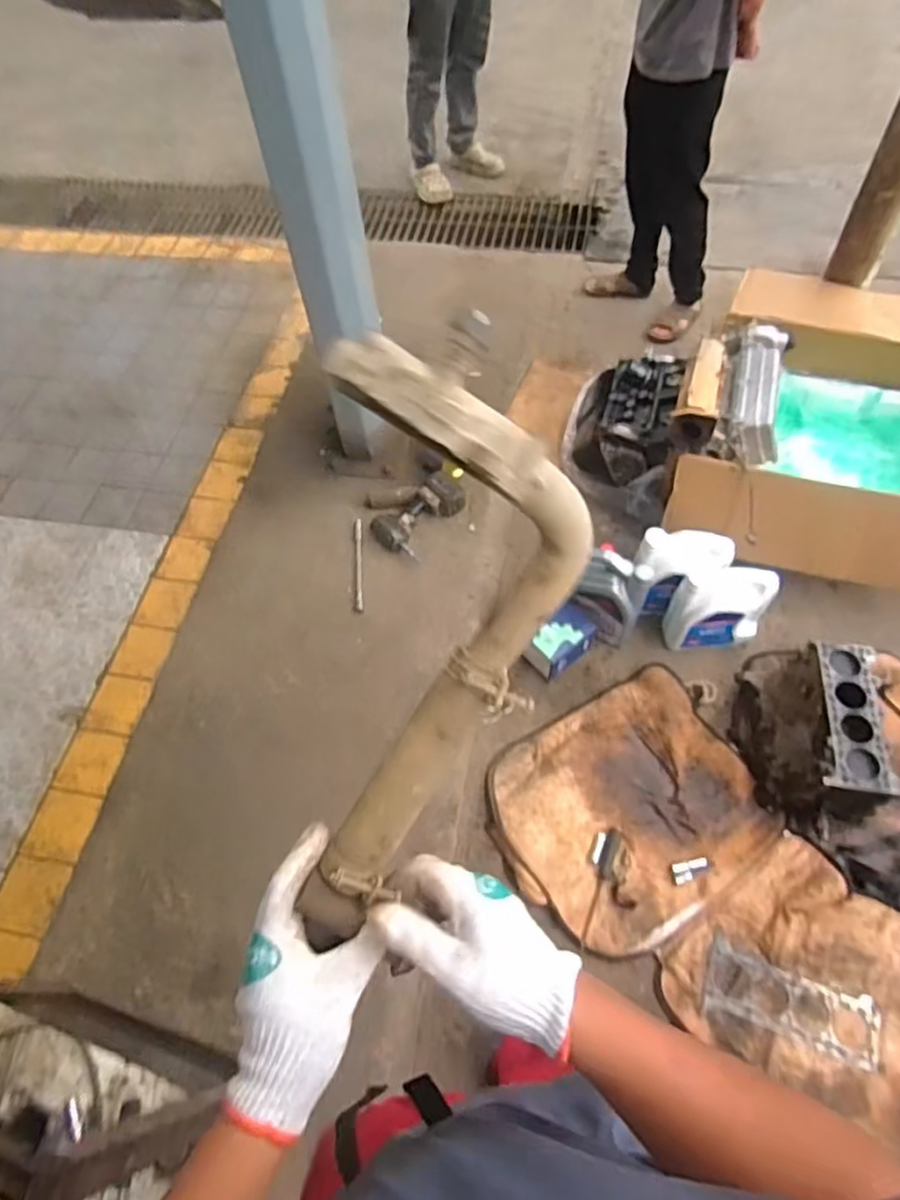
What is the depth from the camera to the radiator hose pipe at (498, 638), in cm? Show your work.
Edge pixels: (378, 332), (350, 935)
Physical size across the line of sight ≈ 37.1 cm
Apparent size = √((378 − 350)² + (935 − 332)²) = 604 px
Focal length ≈ 670 px
Depth = focal length × physical size ÷ apparent size = 670 × 37.1 ÷ 604 = 41.2 cm
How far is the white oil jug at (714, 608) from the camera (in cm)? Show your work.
Edge pixels: (668, 602), (772, 602)
Physical size across the line of sight ≈ 25.7 cm
Apparent size = 772 − 668 = 104 px
Depth = focal length × physical size ÷ apparent size = 670 × 25.7 ÷ 104 = 165.6 cm
